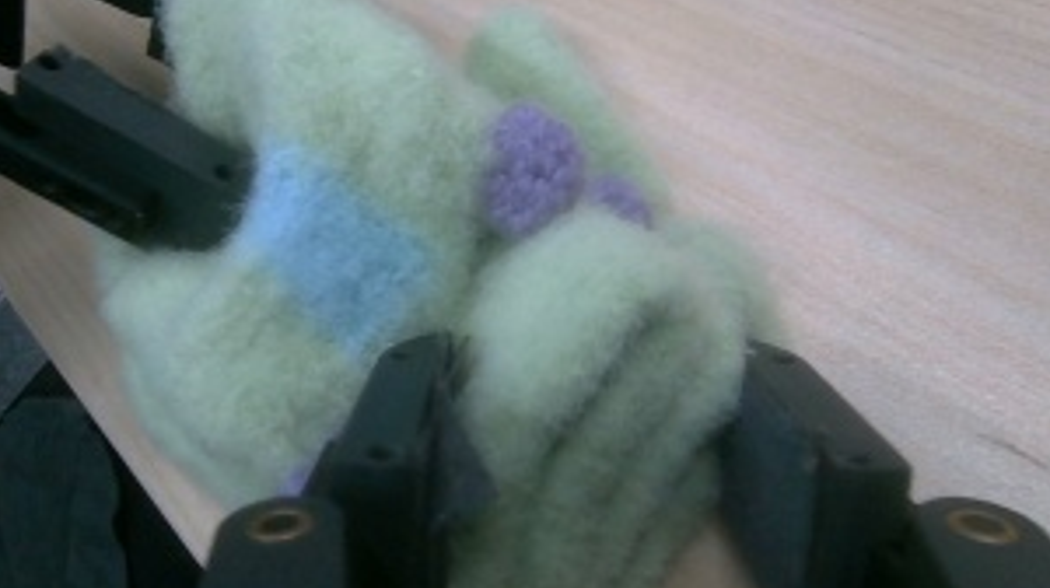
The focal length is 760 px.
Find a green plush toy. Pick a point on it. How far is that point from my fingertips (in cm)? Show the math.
Where the fingertips would meet: pixel (573, 390), depth: about 11.2 cm
Green plush toy: pixel (456, 211), depth: about 10.7 cm
Forward = object depth - fingertip depth = 10.7 - 11.2 = -0.5 cm
Right of the fingertips: about -1.7 cm
Down from the fingertips: about -2.5 cm
Straight-line distance = sqrt(forward^2 + right^2 + down^2) = sqrt((-0.5)^2 + (-1.7)^2 + (-2.5)^2) = 3.1 cm
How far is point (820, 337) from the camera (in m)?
0.111
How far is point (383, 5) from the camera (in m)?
0.169
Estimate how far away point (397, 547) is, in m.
0.070
